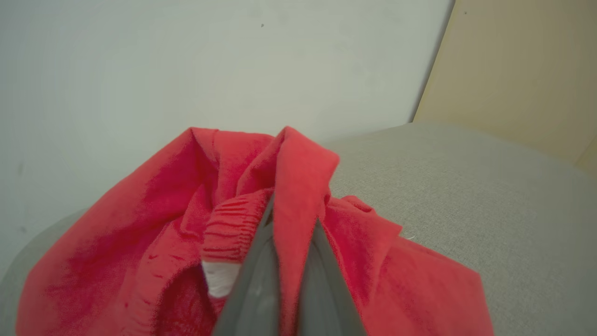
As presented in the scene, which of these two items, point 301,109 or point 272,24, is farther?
point 301,109

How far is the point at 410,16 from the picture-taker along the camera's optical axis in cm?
59.7

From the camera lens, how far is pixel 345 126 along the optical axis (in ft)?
2.22

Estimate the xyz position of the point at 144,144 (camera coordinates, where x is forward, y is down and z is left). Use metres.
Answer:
(0.367, -0.067, 0.254)

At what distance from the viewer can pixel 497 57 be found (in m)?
0.57

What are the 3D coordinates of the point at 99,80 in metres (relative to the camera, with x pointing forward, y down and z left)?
(0.291, -0.139, 0.268)

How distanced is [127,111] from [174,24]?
14.4 cm

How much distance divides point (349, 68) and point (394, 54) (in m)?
0.19

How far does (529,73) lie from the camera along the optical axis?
53.0 centimetres

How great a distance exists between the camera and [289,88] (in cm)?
49.4

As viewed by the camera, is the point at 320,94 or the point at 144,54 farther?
the point at 320,94

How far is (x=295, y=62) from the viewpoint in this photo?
47.0 centimetres

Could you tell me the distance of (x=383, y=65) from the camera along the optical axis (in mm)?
635

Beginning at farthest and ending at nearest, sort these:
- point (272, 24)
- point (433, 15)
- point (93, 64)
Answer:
point (433, 15) > point (272, 24) > point (93, 64)

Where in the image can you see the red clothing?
[163,224]

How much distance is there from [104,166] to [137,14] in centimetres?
22.1

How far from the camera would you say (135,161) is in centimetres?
36.7

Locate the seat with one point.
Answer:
[443,186]

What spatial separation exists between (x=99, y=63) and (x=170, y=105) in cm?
10.0
